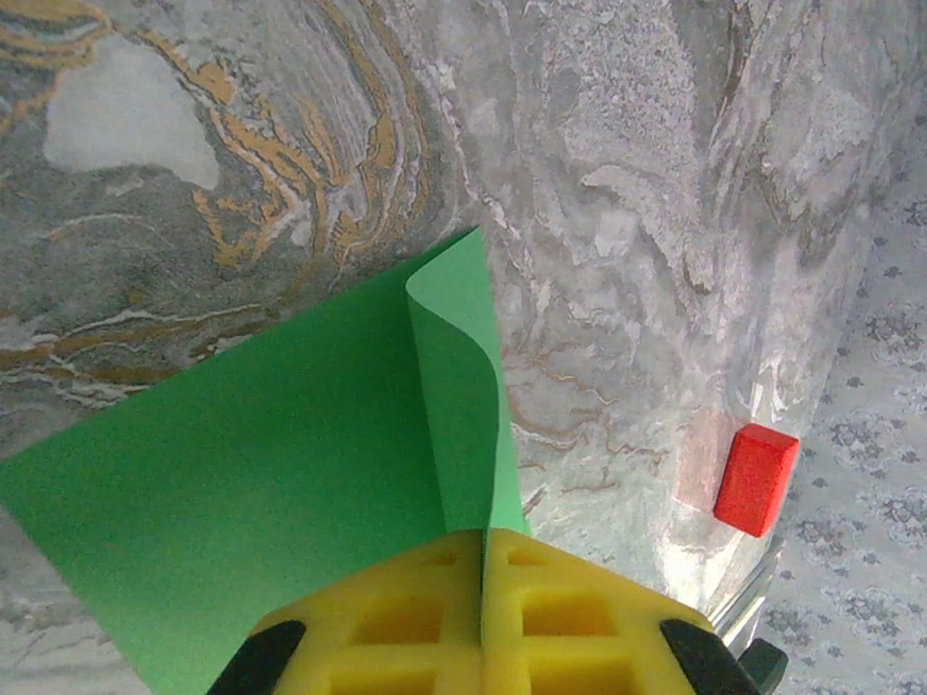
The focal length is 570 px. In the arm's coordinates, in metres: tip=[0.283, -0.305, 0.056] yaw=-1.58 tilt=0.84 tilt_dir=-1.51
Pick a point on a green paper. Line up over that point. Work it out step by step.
Green paper: at (271, 471)
Spot straight below the gripper: (346, 474)
Gap right in the image ≈ -0.014 m
Gap up in the image ≈ 0.007 m
Image right, in the arm's axes = (cos(yaw), sin(yaw)) = (cos(-1.58), sin(-1.58)) = (-0.009, -1.000)
Image up, in the arm's axes = (-sin(yaw), cos(yaw)) = (1.000, -0.009)
Move = gap right × image right + gap up × image up = -0.014 × (-0.009, -1.000) + 0.007 × (1.000, -0.009) = (0.007, 0.014) m
Target = tip + move = (0.283, -0.305) + (0.007, 0.014) = (0.290, -0.291) m
Length of the move = √(0.007² + 0.014²) = 0.016 m
Lined up already (within 0.02 m)? 0.016 < 0.02, so yes
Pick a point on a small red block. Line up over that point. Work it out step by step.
Small red block: at (761, 462)
Spot straight below the gripper: (346, 474)
Gap right in the image ≈ 0.273 m
Gap up in the image ≈ -0.126 m, after correcting for the viewing angle (in raw pixels, the point is above the landing spot)
Image right, in the arm's axes = (cos(yaw), sin(yaw)) = (cos(-1.58), sin(-1.58)) = (-0.009, -1.000)
Image up, in the arm's axes = (-sin(yaw), cos(yaw)) = (1.000, -0.009)
Move = gap right × image right + gap up × image up = 0.273 × (-0.009, -1.000) + (-0.126) × (1.000, -0.009) = (-0.128, -0.272) m
Target = tip + move = (0.283, -0.305) + (-0.128, -0.272) = (0.155, -0.577) m
Length of the move = √((-0.128)² + (-0.272)²) = 0.301 m
Lined up already (within 0.02 m)? 0.301 ≥ 0.02, so no
